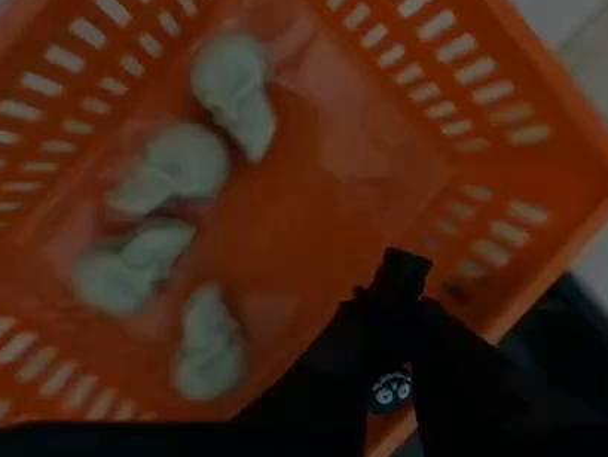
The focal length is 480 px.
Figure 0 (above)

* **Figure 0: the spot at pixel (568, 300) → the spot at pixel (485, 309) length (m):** 0.042
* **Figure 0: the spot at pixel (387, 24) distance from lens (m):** 0.124
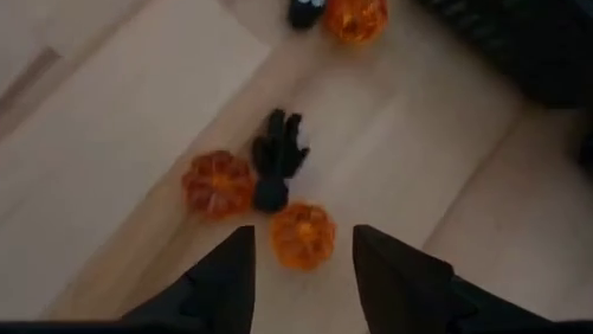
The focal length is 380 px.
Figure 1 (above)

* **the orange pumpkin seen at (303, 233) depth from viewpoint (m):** 0.131
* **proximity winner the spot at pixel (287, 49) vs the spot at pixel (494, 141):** spot at pixel (287, 49)
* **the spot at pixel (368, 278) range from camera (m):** 0.092
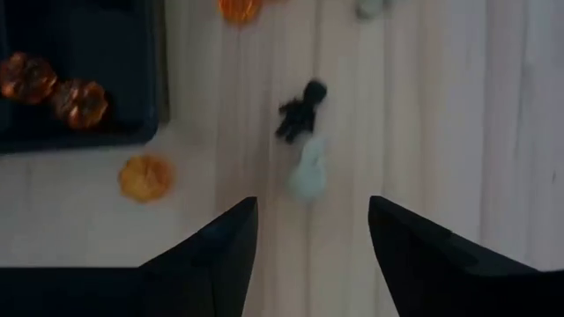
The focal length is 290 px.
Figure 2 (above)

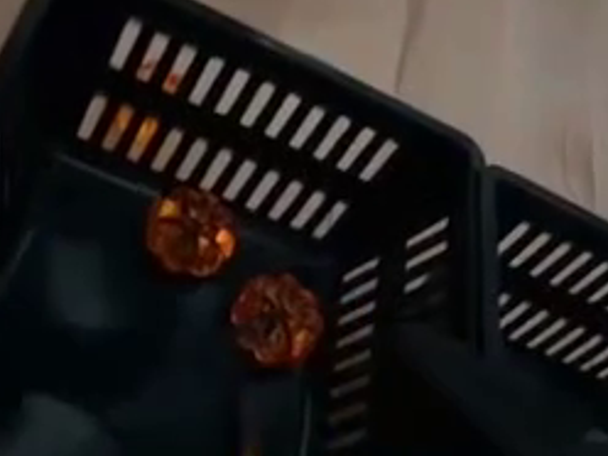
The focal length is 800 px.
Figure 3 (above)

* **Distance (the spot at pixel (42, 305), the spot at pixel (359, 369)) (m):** 0.078
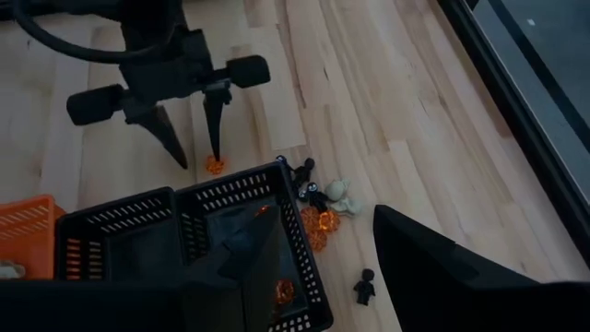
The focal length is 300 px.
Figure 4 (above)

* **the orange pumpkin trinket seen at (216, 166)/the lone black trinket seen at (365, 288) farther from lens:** orange pumpkin trinket
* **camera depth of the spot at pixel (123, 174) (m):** 0.354
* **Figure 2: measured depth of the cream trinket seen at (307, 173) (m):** 0.155
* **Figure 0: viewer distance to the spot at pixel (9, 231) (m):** 0.134
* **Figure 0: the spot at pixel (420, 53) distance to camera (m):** 0.125
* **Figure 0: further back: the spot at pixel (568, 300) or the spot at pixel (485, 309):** spot at pixel (568, 300)
